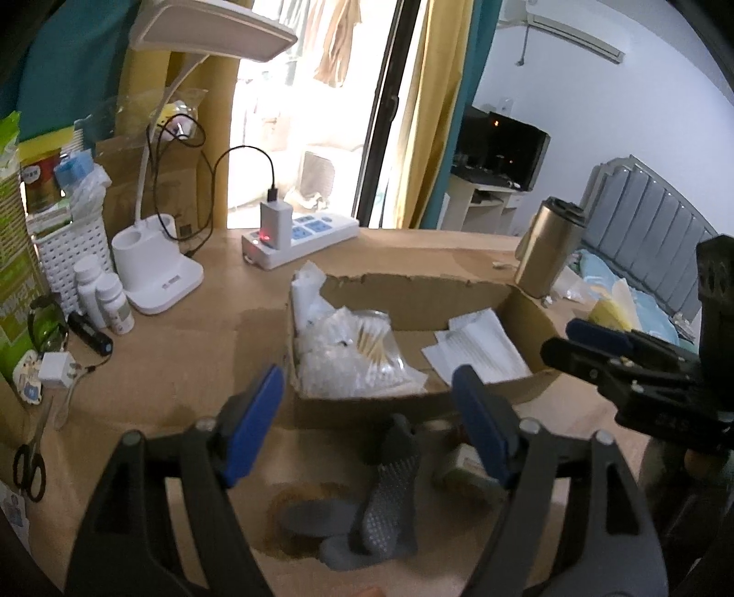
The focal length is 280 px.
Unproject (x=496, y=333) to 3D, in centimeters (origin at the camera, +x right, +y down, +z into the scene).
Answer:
(15.0, 4.2, 29.4)

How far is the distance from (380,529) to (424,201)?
3.629 ft

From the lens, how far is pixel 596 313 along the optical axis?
1.264ft

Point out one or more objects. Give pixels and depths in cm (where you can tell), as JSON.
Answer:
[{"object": "power strip", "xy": [301, 237], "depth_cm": 38.8}, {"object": "open cardboard box", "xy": [415, 280], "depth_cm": 27.6}, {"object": "grey mesh sock", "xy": [390, 498]}]

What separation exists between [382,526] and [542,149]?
203.5 centimetres

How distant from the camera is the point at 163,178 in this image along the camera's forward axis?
0.286 m

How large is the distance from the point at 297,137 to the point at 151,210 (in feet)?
7.192

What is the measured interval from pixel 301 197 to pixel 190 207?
2.150 metres

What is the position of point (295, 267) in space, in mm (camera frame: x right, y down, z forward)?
(-95, -40, 375)

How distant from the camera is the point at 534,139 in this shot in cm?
136.9

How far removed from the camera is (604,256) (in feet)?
5.057

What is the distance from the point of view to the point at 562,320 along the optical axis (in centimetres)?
39.1

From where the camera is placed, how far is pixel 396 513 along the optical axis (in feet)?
0.433

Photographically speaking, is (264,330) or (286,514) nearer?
(286,514)

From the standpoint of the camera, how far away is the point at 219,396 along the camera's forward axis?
20.7 centimetres

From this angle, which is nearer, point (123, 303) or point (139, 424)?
point (139, 424)

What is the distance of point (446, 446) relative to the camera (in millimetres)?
209

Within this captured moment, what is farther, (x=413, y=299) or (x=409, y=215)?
(x=409, y=215)
